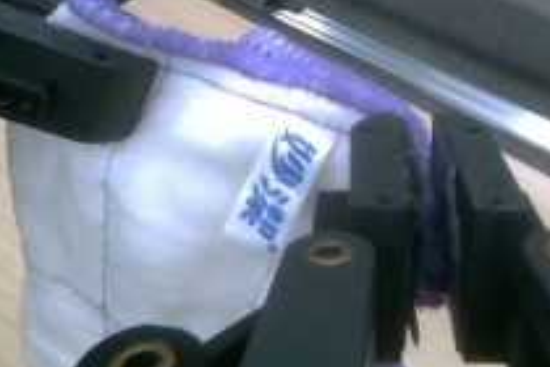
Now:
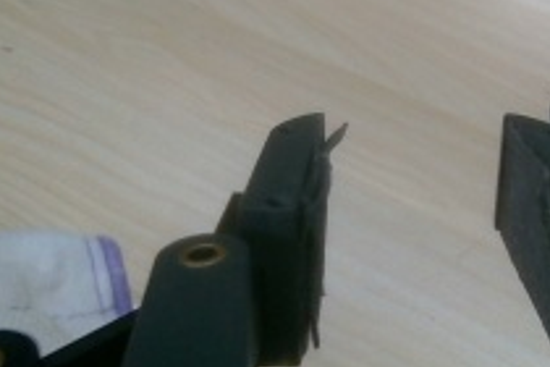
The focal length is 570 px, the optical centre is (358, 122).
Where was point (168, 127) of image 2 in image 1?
hidden
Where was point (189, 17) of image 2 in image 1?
hidden
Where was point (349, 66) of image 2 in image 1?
hidden
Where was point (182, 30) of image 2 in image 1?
hidden
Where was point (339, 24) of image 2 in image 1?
hidden
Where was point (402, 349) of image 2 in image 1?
out of view
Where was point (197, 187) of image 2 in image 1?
hidden
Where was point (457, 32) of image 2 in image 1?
hidden
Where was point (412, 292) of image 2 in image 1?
out of view
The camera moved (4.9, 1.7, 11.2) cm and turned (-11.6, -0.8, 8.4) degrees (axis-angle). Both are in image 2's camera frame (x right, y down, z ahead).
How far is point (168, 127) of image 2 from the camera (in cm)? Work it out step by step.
Same point in image 1: hidden, so can't triangulate
Estimated depth ≈ 34.0 cm
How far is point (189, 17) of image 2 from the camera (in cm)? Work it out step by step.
Same point in image 1: hidden, so can't triangulate
Estimated depth ≈ 38.0 cm
